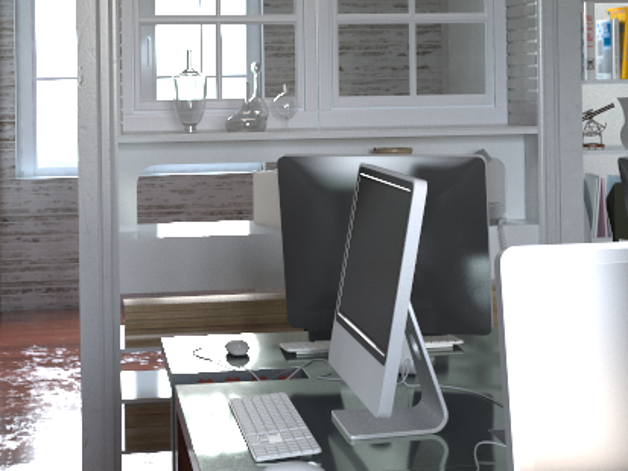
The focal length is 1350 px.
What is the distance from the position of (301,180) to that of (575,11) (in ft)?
6.69

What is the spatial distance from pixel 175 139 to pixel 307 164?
157 cm

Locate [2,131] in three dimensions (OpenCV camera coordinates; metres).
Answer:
(-1.89, -0.63, 8.16)

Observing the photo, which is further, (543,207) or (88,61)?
(543,207)

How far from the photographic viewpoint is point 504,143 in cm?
499

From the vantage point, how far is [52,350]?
7075 mm

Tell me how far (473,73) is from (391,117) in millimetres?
369

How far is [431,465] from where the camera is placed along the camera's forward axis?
7.73ft

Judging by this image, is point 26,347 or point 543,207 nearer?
point 543,207

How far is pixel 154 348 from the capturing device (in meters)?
4.66

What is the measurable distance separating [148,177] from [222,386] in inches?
216

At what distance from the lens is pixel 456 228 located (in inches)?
120

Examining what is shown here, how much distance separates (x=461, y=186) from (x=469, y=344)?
522 millimetres

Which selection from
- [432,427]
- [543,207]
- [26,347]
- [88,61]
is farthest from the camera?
[26,347]

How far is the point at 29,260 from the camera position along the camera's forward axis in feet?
27.2

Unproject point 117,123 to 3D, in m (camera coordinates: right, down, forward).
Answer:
(-0.67, -0.38, 4.56)

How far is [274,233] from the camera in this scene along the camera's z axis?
4693 mm

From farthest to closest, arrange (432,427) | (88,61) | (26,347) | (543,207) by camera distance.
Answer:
(26,347) > (543,207) > (88,61) > (432,427)

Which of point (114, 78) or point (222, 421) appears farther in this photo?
point (114, 78)

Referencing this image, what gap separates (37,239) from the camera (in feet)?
27.1

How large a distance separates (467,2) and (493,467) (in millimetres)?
3026

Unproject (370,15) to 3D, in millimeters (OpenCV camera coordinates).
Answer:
(212, -822, 4994)

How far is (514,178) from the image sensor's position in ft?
16.4
